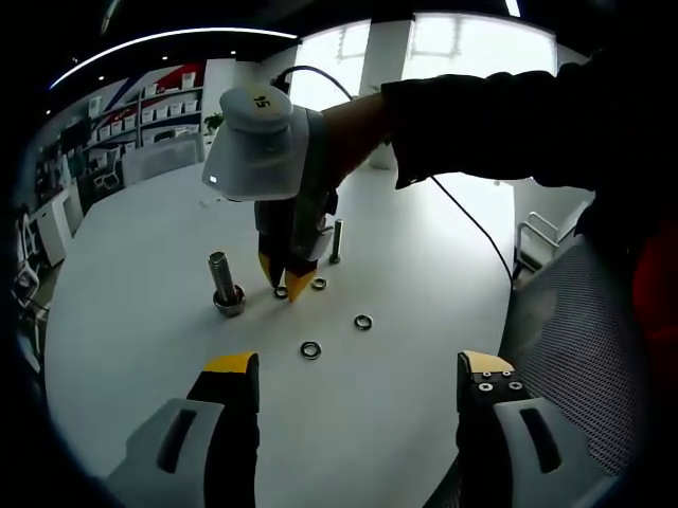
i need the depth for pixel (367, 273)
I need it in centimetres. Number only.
30.0
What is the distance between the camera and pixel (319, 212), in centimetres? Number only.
18.0
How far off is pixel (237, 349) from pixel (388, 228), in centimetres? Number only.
33.7
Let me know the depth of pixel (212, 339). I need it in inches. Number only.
7.1
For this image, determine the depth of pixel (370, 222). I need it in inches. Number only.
17.0
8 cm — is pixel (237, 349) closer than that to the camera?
no
